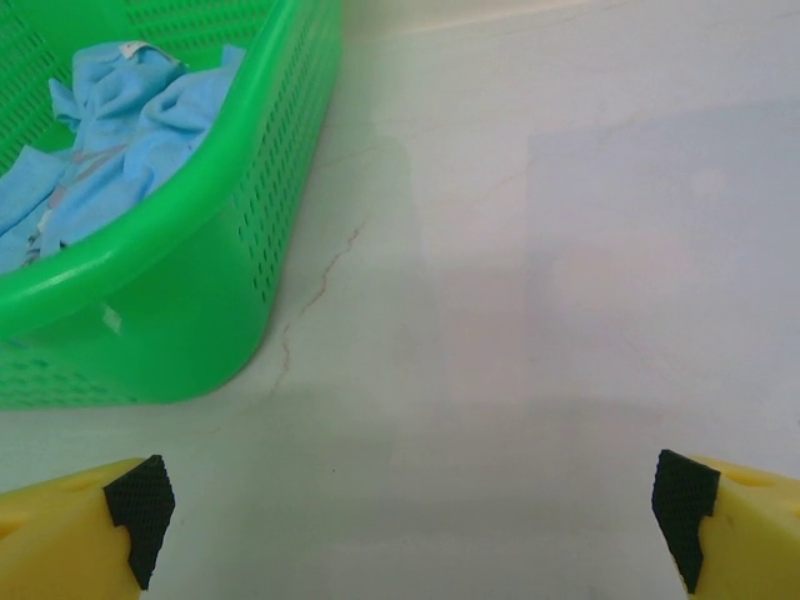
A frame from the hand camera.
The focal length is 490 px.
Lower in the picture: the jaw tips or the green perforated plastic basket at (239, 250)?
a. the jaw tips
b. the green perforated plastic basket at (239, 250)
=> a
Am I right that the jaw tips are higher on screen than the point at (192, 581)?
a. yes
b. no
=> a
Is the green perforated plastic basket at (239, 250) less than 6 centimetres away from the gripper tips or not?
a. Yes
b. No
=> b
